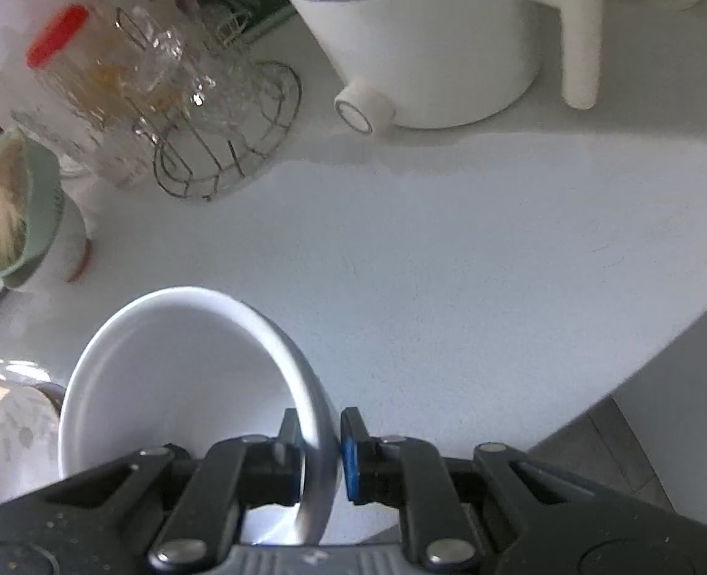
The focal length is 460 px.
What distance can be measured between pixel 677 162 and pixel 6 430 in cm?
61.5

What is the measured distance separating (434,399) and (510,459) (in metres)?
0.176

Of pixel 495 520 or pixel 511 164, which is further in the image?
pixel 511 164

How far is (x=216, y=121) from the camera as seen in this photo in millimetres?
325

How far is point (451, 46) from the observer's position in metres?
0.246

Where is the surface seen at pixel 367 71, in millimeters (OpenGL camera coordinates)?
(11, 144, -283)

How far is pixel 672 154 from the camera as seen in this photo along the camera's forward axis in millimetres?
253

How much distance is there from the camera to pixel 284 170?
0.367 m

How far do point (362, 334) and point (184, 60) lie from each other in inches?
8.78

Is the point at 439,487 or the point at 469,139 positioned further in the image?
the point at 469,139

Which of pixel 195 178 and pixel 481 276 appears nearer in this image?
pixel 481 276

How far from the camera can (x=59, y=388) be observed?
12.97 inches

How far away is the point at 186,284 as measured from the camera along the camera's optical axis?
36.0 centimetres

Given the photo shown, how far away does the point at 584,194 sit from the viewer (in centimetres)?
26.8

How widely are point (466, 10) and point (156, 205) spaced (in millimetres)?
330

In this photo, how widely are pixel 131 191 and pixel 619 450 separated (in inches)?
39.74

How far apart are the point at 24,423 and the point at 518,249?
445 millimetres

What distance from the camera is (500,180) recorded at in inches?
11.56

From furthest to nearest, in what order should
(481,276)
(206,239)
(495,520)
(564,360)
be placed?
(206,239), (481,276), (564,360), (495,520)

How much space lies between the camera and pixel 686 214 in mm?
237

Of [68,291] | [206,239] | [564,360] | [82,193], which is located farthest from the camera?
[82,193]

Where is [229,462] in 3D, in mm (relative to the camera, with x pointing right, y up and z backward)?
(-25, -35, -85)

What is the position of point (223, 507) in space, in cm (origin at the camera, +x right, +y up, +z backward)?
(-2.1, -3.6, -6.6)
